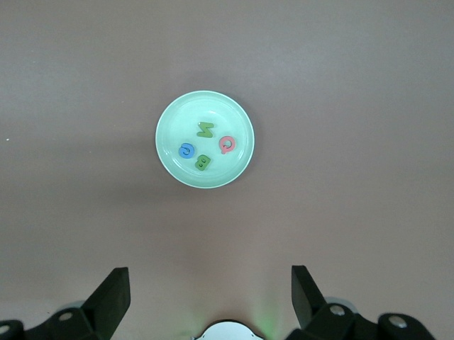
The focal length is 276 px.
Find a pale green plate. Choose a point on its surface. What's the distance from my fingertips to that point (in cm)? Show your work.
Where the fingertips would meet: at (210, 271), depth ≈ 16.4 cm
Pale green plate: at (170, 152), depth ≈ 57.6 cm
Ahead = object depth − fingertip depth = 57.6 − 16.4 = 41.2 cm
Right of the fingertips ≈ -11.1 cm
Down from the fingertips ≈ -9.9 cm
Total distance = √(ahead² + right² + down²) = √(41.2² + (-11.1)² + (-9.9)²) = 43.8 cm
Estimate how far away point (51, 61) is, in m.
0.540
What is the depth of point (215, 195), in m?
0.607
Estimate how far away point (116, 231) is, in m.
0.633
